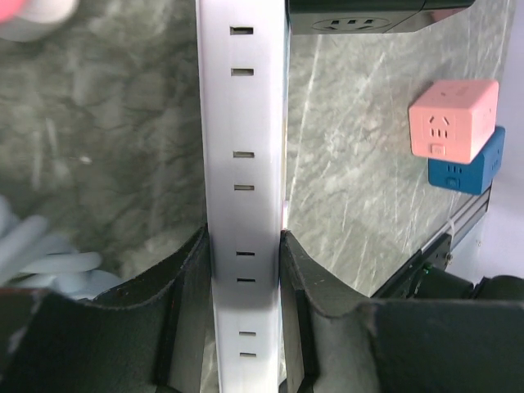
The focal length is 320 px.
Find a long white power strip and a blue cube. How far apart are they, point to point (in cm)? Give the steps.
Long white power strip: pixel (242, 33), depth: about 10.8 cm
Blue cube: pixel (472, 178), depth: about 35.5 cm
Difference in the image plane: about 24.5 cm
Depth difference = 35.5 - 10.8 = 24.7 cm
Total distance = sqrt(difference in the image plane^2 + depth difference^2) = sqrt(24.5^2 + 24.7^2) = 34.8 cm
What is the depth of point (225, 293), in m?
0.141
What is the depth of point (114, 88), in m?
0.143
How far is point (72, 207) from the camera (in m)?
0.145
